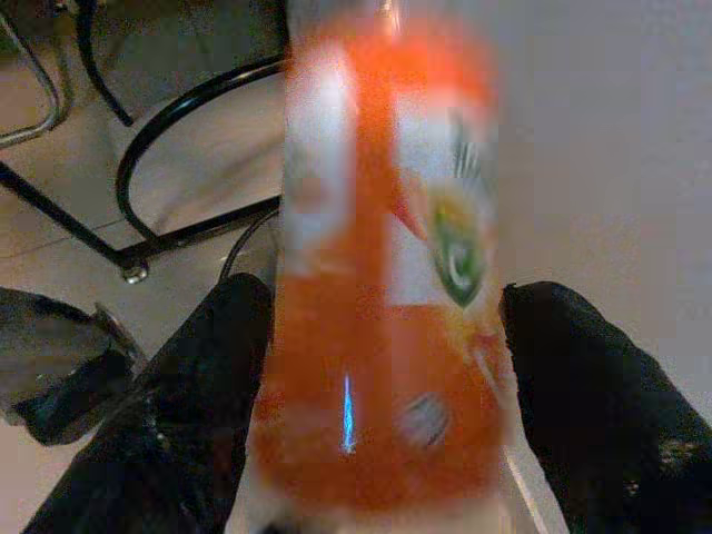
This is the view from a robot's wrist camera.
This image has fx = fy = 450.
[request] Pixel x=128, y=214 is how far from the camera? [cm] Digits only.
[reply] 53.1
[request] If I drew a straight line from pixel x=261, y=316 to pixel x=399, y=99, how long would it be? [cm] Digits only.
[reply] 5.7
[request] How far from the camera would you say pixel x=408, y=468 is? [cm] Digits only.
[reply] 8.8
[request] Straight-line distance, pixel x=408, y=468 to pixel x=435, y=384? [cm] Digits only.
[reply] 1.7
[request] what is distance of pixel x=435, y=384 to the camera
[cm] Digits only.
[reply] 9.2
